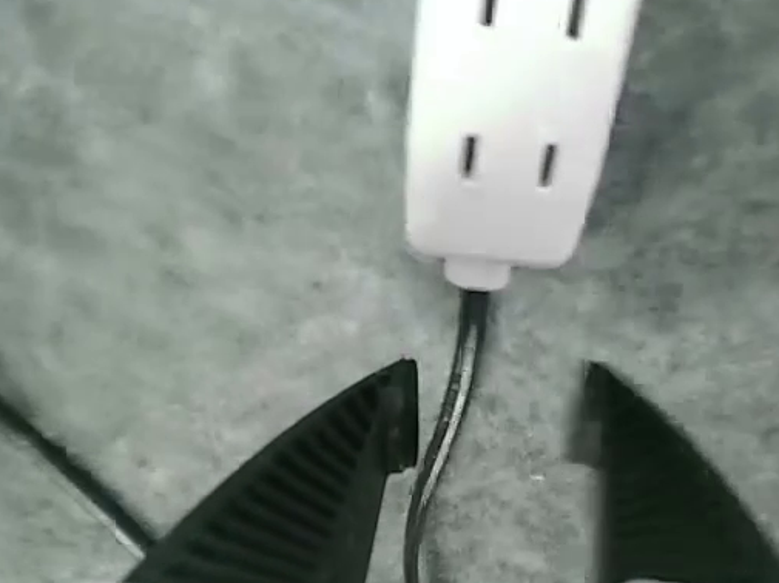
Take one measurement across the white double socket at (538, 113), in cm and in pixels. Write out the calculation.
Real size: about 3.0 cm
Endpoints: (409, 91), (611, 126)
Size in the image = sqrt((611 - 409)^2 + (126 - 91)^2) = 205 px
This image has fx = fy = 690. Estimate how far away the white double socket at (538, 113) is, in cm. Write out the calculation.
Depth = focal length * real size / size in the image = 690 * 3.0 / 205 = 10.1 cm
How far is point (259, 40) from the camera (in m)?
0.116
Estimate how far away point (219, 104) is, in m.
0.121
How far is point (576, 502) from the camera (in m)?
0.155
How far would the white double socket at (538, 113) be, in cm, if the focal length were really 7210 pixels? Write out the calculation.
Depth = focal length * real size / size in the image = 7210 * 3.0 / 205 = 105.5 cm
